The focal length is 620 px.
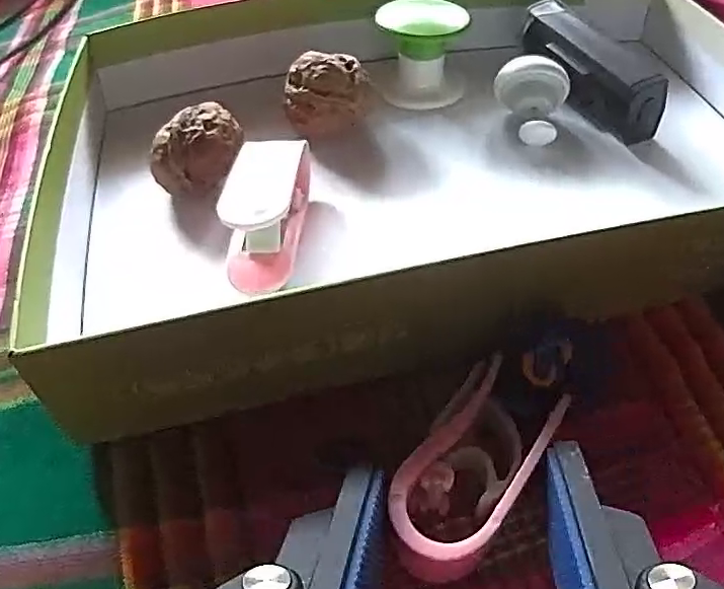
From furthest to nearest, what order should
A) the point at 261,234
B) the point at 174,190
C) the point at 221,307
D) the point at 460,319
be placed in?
the point at 174,190
the point at 261,234
the point at 460,319
the point at 221,307

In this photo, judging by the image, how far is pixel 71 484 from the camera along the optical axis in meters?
0.13

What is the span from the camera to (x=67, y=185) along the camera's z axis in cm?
16.1

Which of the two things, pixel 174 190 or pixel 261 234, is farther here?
pixel 174 190

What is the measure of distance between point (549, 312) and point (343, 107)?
93 millimetres

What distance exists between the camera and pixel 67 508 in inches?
4.90

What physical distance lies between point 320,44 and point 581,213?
4.67 inches

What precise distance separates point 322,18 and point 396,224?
0.10 m

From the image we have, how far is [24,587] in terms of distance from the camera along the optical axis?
11.2 cm

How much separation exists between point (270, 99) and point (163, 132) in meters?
0.06

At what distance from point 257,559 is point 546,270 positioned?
8.4cm

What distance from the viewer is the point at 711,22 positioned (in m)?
0.20

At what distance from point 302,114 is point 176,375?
0.10 metres

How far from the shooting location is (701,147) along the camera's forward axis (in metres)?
0.20

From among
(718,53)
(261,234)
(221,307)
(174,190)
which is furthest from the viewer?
(718,53)

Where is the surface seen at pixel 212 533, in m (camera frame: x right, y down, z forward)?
(-0.032, 0.049, 0.121)

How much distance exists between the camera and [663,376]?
0.457 ft

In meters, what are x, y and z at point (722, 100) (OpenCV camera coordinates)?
(0.140, -0.079, 0.209)

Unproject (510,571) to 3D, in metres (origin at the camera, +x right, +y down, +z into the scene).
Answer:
(0.028, 0.055, 0.112)

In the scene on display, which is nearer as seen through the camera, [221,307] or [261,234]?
[221,307]

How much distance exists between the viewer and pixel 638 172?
0.618 ft

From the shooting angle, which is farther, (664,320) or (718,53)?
(718,53)

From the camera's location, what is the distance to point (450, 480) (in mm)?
116
